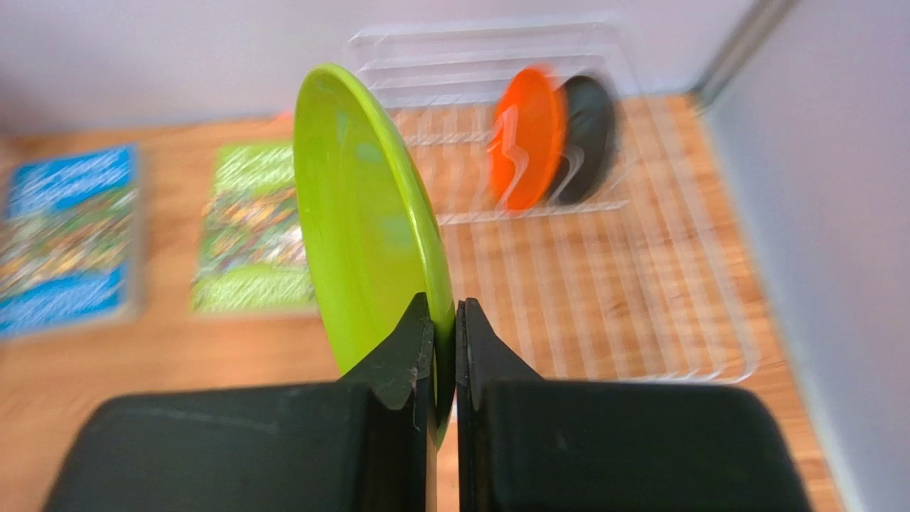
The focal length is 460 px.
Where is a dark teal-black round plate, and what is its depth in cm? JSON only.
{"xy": [586, 134], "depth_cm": 46.0}
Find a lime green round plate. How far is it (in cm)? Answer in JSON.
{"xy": [363, 213], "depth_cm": 19.4}
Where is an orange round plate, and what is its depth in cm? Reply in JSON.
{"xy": [525, 139], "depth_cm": 45.8}
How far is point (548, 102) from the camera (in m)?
0.422
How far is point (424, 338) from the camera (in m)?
0.105
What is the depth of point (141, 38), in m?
0.456
